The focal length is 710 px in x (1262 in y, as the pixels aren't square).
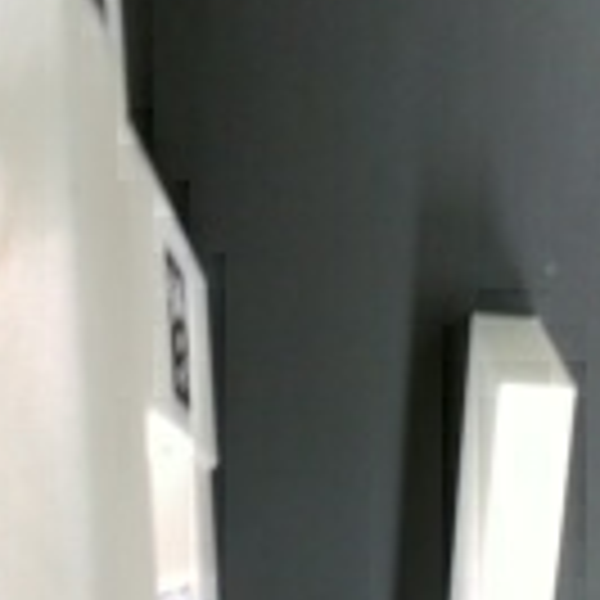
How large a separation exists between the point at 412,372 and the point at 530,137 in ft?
0.167

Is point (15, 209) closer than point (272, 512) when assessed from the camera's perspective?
Yes

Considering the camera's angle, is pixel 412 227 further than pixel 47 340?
Yes

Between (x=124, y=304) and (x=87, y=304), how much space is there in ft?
0.062

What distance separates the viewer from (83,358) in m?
0.109

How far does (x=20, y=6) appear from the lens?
0.108m

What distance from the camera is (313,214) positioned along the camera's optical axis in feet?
0.657

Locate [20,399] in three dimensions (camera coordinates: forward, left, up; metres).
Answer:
(0.107, 0.040, -0.008)

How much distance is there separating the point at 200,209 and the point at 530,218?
0.093 meters

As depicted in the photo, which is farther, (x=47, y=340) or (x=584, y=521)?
(x=584, y=521)

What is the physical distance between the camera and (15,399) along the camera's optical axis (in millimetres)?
107

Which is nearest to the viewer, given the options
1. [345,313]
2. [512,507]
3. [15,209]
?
[15,209]

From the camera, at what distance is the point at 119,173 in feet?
0.434

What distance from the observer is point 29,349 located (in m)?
0.107

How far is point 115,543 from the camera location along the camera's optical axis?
118 millimetres

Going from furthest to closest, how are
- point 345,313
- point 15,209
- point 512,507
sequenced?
point 345,313 > point 512,507 > point 15,209

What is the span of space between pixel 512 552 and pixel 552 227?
0.055 metres

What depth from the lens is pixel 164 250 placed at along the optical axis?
0.163 meters

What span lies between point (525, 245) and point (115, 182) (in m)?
0.122

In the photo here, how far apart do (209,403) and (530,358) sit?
0.090 m

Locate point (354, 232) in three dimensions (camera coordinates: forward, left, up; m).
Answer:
(0.201, -0.015, 0.011)

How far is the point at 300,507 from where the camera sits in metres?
0.217

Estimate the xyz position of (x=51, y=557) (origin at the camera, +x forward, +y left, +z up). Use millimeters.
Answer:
(107, 36, -21)
